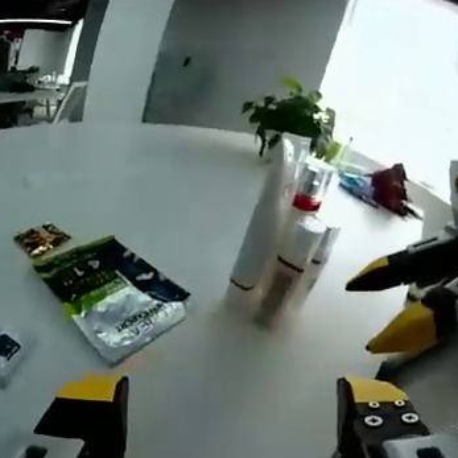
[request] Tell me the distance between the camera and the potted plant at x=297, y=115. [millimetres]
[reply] 901 mm.
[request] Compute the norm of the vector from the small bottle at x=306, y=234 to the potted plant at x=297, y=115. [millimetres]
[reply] 845 mm.
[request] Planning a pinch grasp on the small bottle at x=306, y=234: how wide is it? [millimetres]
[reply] 30 mm.
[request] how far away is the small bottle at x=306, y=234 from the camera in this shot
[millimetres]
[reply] 234 mm.
